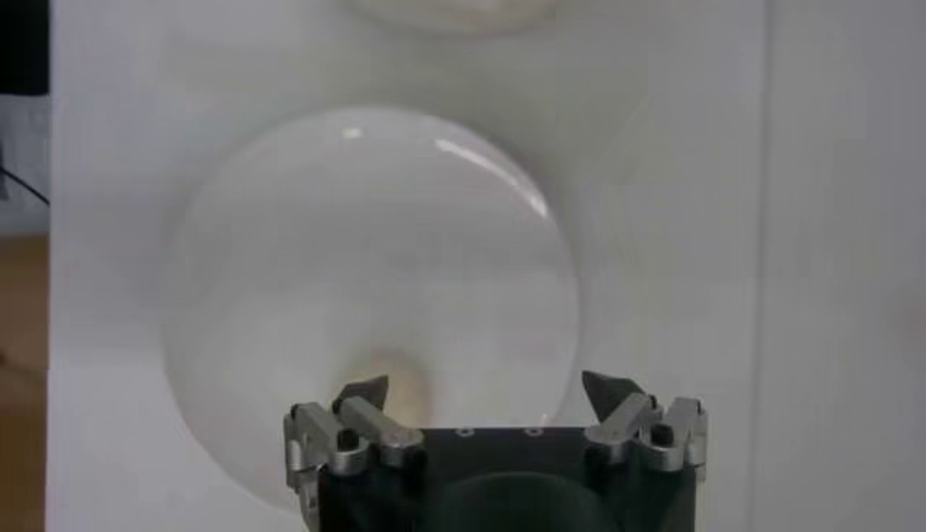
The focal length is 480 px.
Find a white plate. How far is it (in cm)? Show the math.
Pixel: (371, 258)
Opposite edges: (167, 353), (557, 228)
Span in the image = √((557 − 167)² + (353 − 228)²) = 410 px
Physical span ≈ 30.6 cm
Depth = focal length × physical span / span in the image = 480 × 30.6 / 410 = 35.8 cm
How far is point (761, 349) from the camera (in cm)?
44.6
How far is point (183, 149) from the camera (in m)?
0.351
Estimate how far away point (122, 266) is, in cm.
34.4
